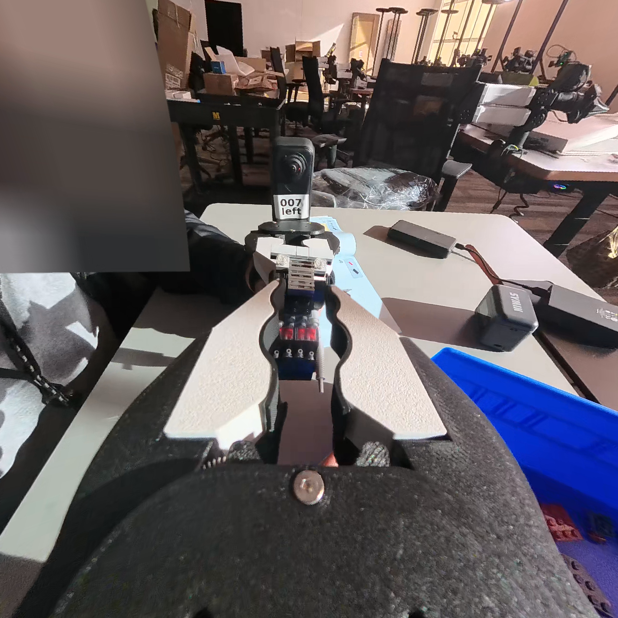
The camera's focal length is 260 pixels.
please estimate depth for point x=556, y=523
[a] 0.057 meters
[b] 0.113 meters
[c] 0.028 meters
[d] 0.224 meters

[d] 0.224 meters

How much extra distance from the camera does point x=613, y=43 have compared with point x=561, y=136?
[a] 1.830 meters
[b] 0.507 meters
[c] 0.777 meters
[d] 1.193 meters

[a] 1.830 meters

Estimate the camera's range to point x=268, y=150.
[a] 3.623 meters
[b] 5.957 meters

[a] 3.623 meters

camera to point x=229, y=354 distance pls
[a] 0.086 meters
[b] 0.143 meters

[a] 0.086 meters

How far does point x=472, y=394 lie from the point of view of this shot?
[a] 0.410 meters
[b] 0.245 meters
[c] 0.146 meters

[b] 0.245 meters

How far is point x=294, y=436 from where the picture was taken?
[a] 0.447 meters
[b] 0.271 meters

[b] 0.271 meters

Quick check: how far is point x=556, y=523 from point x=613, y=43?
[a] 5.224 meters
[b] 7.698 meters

[a] 5.224 meters

